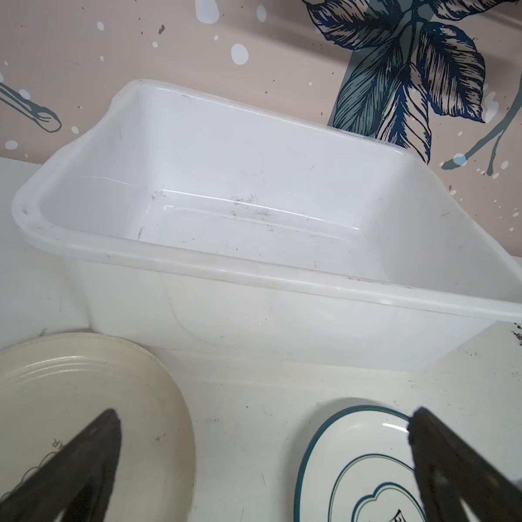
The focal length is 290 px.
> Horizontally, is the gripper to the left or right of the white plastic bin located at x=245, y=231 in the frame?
right
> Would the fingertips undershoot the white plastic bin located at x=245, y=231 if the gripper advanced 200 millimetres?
yes
